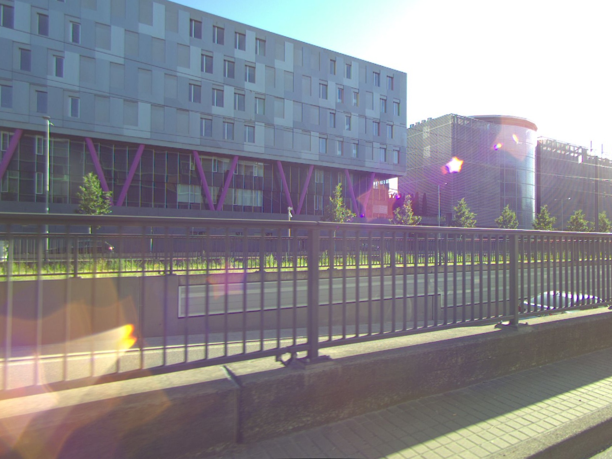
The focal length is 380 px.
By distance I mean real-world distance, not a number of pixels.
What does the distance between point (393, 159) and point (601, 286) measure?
5910 centimetres

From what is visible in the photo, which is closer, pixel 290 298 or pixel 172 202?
pixel 290 298

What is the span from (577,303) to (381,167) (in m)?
55.3

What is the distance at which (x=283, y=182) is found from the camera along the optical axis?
50.8 m

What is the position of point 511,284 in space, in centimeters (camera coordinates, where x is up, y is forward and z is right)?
(-56, 395, 222)

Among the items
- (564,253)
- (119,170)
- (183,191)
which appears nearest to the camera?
(564,253)

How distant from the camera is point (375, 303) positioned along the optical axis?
41.9 ft

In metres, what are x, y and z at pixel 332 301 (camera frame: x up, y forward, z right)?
(-2.22, 11.94, 0.87)

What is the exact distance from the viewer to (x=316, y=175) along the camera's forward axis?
2167 inches

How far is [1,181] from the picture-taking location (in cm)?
4192

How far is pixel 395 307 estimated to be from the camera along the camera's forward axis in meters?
13.1

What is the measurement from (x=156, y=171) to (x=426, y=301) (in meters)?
38.5

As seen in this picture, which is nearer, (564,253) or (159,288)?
(564,253)

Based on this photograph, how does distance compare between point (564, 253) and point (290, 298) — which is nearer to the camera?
point (564, 253)

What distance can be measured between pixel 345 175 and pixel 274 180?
433 inches

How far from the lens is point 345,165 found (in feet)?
181

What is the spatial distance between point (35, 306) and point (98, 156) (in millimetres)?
38286

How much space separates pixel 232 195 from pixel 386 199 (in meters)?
31.0

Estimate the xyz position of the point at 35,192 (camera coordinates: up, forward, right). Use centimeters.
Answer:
(351, 3914, -2713)

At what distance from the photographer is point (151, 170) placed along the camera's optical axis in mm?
44117

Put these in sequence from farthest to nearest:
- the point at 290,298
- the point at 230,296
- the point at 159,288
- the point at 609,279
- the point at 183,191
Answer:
1. the point at 183,191
2. the point at 290,298
3. the point at 230,296
4. the point at 159,288
5. the point at 609,279

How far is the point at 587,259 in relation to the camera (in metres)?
4.71

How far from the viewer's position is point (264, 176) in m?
51.1
